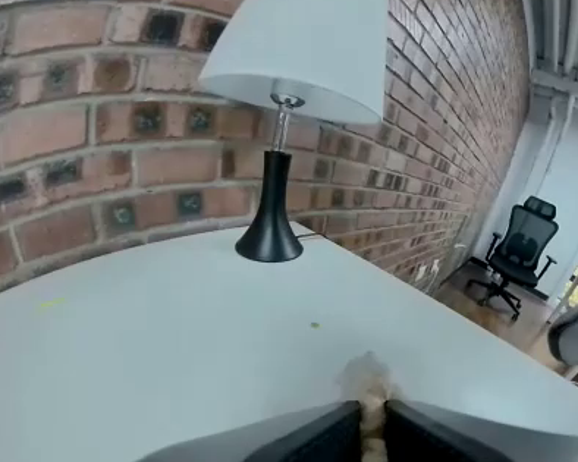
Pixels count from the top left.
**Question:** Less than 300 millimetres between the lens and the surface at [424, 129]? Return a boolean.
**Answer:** False

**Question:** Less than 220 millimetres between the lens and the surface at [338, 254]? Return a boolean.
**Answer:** False

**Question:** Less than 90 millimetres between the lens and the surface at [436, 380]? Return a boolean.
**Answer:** False

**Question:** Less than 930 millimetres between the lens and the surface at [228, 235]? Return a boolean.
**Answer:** True

